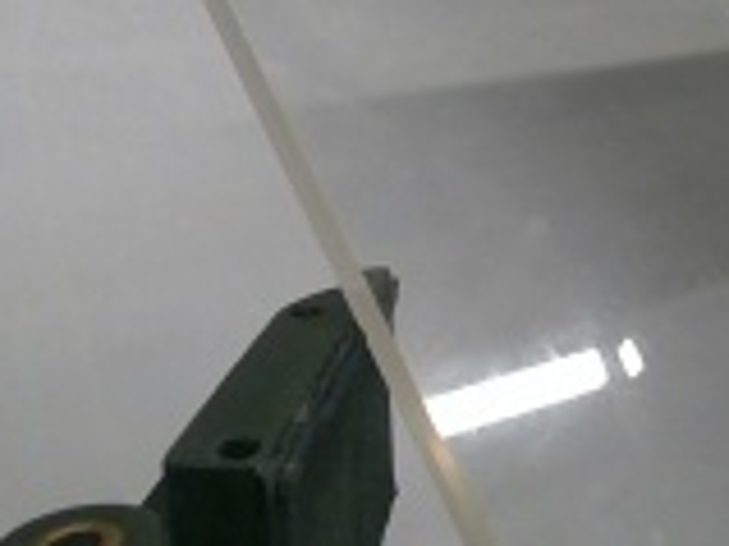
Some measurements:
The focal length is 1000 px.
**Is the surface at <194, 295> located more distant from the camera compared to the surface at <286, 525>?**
Yep.

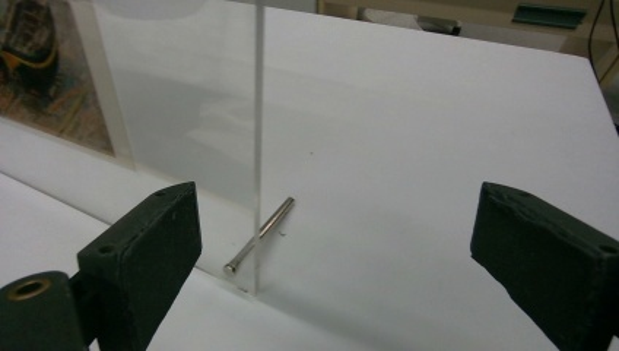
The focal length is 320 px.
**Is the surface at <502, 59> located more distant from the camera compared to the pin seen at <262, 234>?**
Yep.

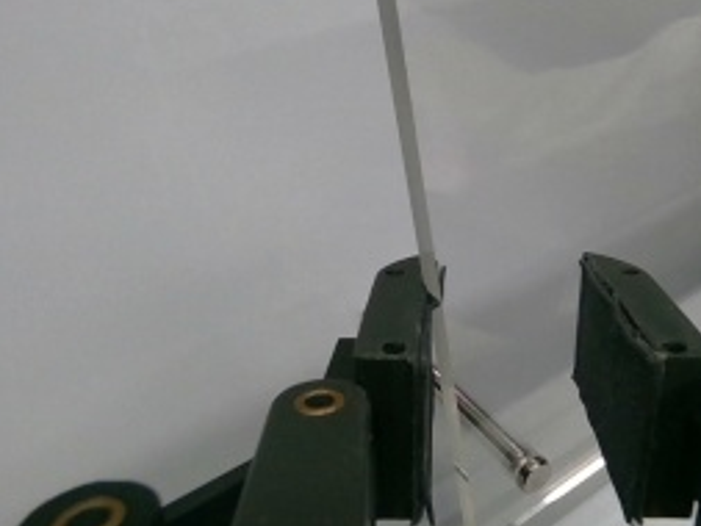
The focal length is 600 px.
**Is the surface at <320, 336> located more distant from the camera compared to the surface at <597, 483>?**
Yep.

